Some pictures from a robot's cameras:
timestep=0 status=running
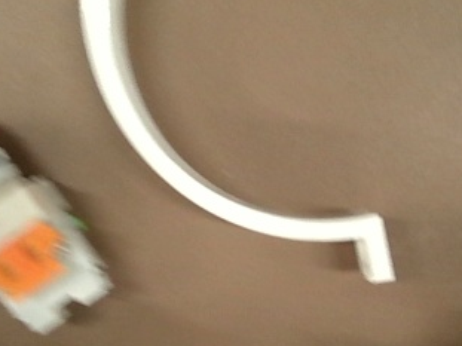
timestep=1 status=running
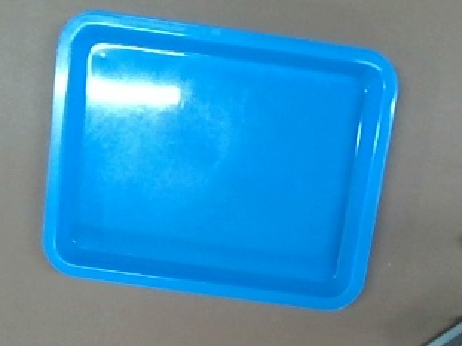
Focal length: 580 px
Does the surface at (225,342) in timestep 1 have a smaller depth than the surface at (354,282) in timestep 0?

nope

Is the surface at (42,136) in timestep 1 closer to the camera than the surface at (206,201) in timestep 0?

nope

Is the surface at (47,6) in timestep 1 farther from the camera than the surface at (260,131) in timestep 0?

yep

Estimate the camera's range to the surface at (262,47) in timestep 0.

22.0 centimeters

